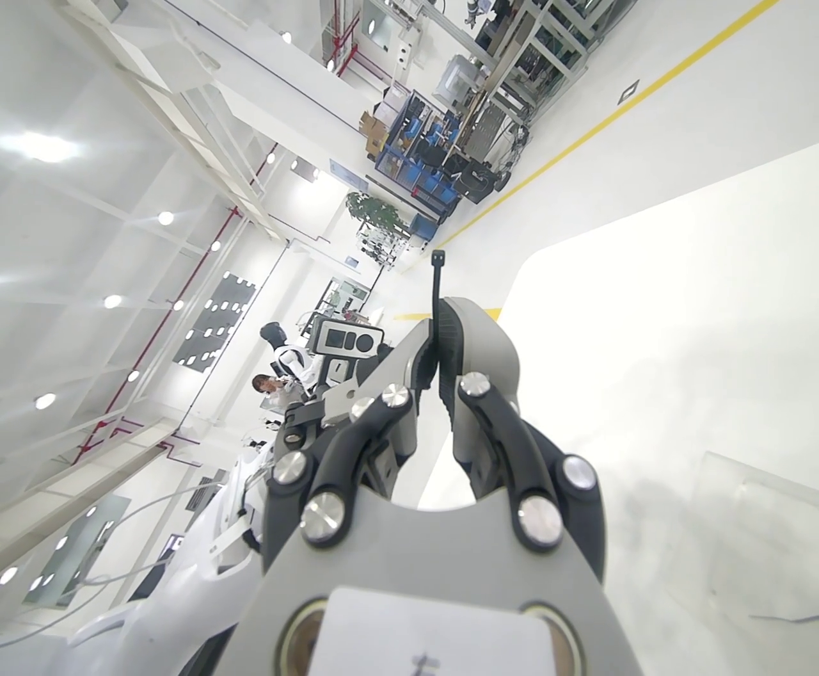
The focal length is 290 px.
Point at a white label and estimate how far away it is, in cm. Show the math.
Location: (371, 632)
Edge pixels: (320, 631), (549, 631)
Span in the image = 549 − 320 = 229 px
True span ≈ 3.5 cm
Depth = focal length × true span ÷ span in the image = 290 × 3.5 ÷ 229 = 4.4 cm
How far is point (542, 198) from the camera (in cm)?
228.7
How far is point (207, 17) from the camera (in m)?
3.399
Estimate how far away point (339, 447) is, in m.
0.072
